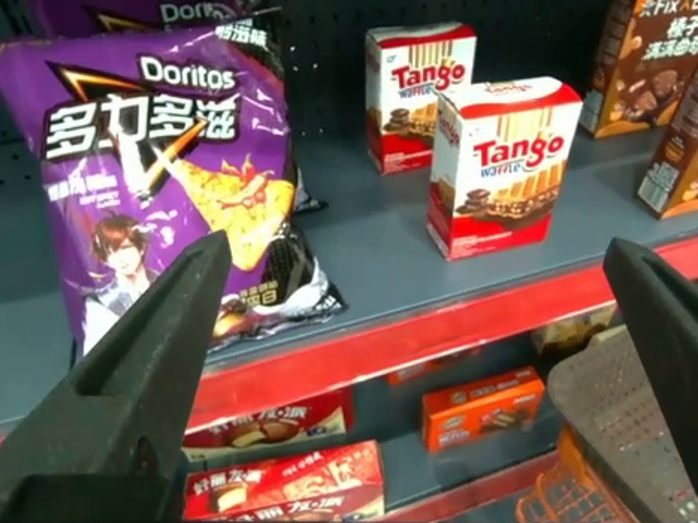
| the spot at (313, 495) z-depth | 23.1 inches |
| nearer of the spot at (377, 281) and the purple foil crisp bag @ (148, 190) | the purple foil crisp bag @ (148, 190) |
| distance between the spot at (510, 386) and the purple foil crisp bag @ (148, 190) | 22.7 inches |
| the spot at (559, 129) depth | 14.1 inches |
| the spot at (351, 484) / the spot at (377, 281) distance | 12.1 inches |
